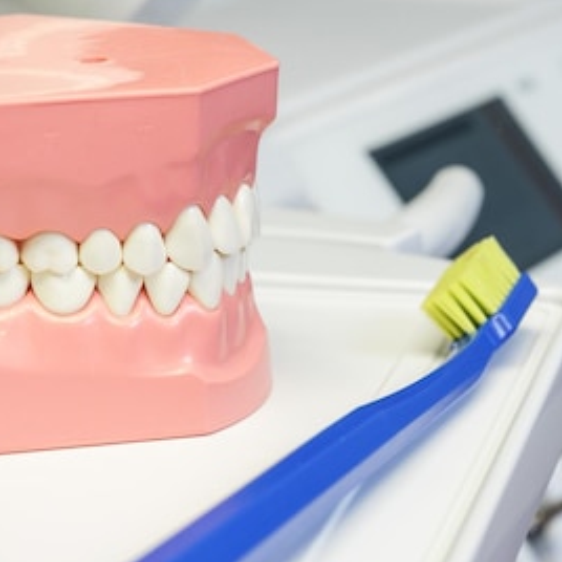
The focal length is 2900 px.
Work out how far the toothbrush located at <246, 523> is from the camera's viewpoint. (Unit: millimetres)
429mm

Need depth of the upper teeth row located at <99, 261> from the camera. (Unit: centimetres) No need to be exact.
48cm

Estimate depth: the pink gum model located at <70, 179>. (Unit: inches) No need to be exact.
19in

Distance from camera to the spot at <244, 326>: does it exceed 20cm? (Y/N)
Y

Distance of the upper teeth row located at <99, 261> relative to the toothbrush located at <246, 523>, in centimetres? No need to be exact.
7cm

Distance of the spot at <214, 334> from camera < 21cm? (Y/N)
N

